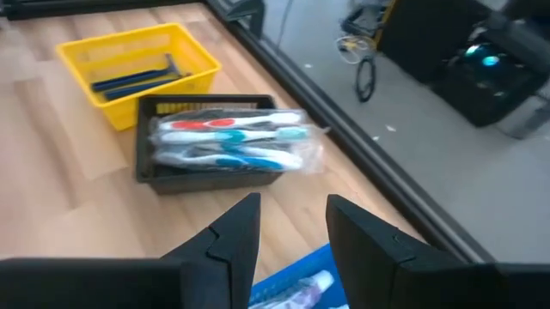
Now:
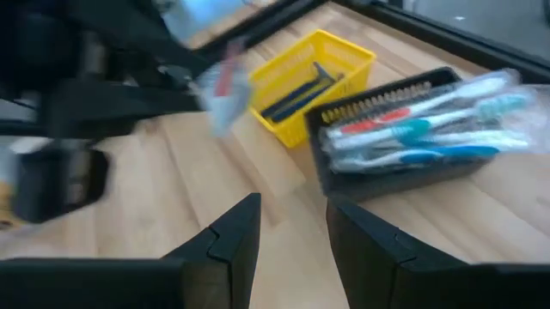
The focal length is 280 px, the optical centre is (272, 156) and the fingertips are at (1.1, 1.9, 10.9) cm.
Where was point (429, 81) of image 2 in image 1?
[256, 103]
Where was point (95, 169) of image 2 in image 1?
out of view
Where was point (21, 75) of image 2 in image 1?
out of view
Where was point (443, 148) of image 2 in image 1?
[248, 158]
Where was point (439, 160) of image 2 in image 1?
[244, 167]
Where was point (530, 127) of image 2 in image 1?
[304, 154]
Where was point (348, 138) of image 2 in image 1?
[177, 133]
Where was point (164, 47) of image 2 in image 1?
out of view
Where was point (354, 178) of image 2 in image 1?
[172, 172]
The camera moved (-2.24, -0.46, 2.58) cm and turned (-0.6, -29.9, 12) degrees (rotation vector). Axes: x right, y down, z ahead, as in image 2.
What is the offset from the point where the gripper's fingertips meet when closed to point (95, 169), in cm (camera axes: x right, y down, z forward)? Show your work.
In image 1: out of view, so can't triangulate
Depth ~ 18.3 cm
Right of the camera = (x - centre x) * depth / focal length = (95 - 272) * 18.3 / 280 = -11.6 cm
Down from the camera = (y - centre y) * depth / focal length = (169 - 156) * 18.3 / 280 = 0.8 cm
Offset = (right, down, depth) - fingertips = (-11.6, 0.8, 18.3) - (1.1, 1.9, 10.9) = (-12.7, -1.1, 7.4) cm
Between the fingers? no
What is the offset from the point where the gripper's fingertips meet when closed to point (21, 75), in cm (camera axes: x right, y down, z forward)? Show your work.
In image 1: out of view, so can't triangulate
Depth ~ 13.0 cm
Right of the camera ~ -11.8 cm
Down from the camera ~ -3.8 cm
Offset = (right, down, depth) - fingertips = (-11.8, -3.8, 13.0) - (1.1, 1.9, 10.9) = (-12.9, -5.7, 2.1) cm
Between the fingers? no
